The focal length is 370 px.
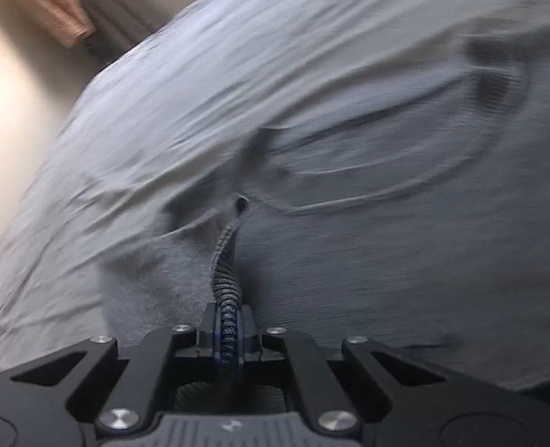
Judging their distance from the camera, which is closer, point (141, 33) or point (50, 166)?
point (50, 166)

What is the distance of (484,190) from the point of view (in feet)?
0.434

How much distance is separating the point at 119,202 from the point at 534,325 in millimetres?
373

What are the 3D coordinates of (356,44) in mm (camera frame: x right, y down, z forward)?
(67, -138, 262)

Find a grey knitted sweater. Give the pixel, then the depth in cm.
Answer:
(449, 250), 12.9 cm

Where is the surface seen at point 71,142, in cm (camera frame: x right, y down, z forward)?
(-56.2, -22.9, 90.5)

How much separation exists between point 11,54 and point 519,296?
2.406 meters

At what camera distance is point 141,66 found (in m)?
0.884

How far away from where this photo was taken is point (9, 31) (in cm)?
158.9

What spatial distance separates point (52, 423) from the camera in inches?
1.91

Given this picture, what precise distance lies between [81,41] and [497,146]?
2.516 m

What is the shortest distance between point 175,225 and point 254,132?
86 millimetres

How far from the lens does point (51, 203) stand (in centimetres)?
62.5

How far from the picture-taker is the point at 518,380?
0.088 metres

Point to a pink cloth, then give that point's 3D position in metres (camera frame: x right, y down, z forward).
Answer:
(56, 5), at (-1.253, -1.312, 1.637)

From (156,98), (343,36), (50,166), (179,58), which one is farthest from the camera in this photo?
(50,166)

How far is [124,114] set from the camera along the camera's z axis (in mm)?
643

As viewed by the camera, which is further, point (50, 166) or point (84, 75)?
point (84, 75)

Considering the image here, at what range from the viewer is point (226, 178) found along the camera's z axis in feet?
0.822
